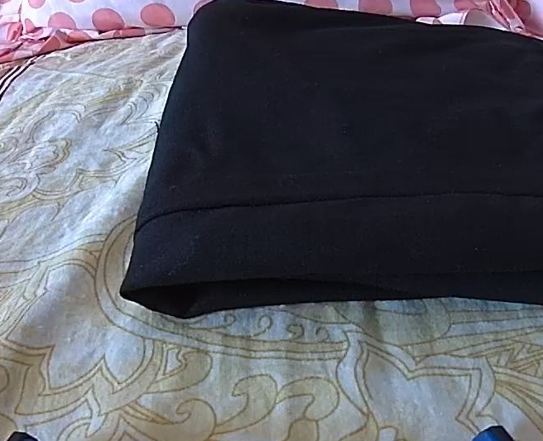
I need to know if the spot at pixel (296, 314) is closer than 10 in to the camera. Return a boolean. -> true
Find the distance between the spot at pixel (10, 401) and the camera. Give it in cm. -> I'd estimate 11.4 cm.
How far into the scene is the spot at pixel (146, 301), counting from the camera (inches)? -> Estimated at 5.4 in.
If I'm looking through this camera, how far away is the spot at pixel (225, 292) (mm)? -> The camera is 138 mm from the spot at pixel (225, 292).
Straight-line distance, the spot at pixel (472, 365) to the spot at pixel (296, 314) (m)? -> ~0.051 m
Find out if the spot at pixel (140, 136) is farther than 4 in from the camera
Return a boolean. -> true
